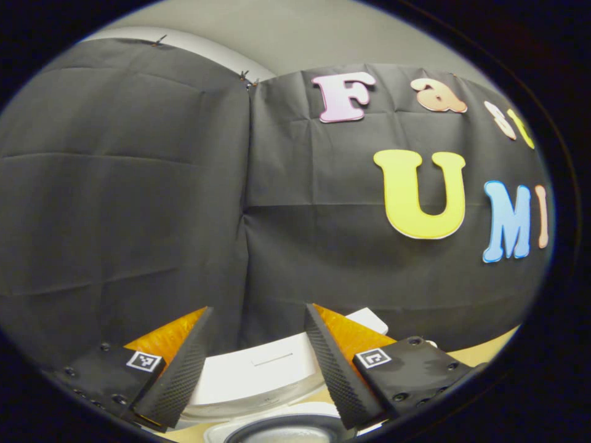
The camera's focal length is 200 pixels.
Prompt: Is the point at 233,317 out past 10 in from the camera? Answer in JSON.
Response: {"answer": true}

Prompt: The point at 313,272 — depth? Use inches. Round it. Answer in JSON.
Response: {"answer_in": 28}

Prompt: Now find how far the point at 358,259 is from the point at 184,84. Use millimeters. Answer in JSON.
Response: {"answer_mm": 1051}

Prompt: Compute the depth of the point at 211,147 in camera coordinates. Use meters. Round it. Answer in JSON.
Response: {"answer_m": 0.69}

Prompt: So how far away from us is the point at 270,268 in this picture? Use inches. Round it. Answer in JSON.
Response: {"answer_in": 31}

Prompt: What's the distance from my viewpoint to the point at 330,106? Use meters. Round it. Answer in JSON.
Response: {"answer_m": 0.74}

